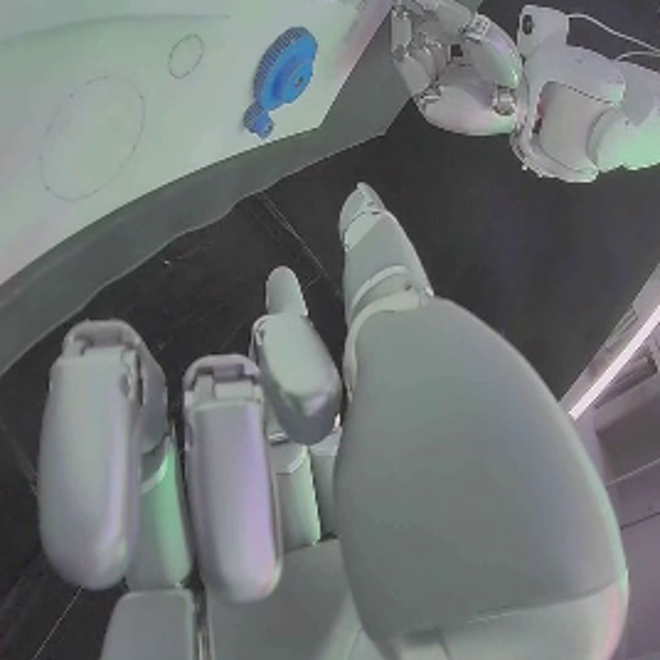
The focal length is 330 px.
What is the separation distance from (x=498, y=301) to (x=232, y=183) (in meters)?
1.009

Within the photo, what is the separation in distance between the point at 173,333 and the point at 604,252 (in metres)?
1.406

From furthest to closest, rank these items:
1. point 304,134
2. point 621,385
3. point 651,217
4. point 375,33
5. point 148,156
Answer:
1. point 621,385
2. point 651,217
3. point 304,134
4. point 375,33
5. point 148,156

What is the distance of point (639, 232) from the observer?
0.902 metres

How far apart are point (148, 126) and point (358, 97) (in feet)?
1.170

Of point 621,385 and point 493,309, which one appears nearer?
point 493,309

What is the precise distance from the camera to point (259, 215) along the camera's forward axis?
811 millimetres

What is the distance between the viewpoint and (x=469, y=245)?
102.7cm

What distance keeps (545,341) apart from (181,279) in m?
1.195

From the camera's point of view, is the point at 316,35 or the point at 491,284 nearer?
the point at 316,35

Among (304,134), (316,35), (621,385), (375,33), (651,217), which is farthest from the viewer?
(621,385)

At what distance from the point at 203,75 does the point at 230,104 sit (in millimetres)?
48

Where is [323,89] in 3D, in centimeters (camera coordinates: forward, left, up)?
(33.7, 1.2, 21.4)

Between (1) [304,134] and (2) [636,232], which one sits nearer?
(1) [304,134]

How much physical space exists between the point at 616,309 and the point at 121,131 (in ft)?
4.887

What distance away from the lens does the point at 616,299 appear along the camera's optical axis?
0.981m

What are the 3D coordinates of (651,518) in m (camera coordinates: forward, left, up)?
(1.606, -2.434, -1.181)

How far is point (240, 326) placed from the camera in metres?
0.812

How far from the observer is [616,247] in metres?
0.935

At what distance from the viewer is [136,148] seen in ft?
0.577

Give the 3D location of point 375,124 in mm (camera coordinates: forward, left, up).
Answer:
(641, -87, 345)

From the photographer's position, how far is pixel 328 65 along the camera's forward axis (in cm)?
30.1

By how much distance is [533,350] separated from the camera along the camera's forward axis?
42.45 inches
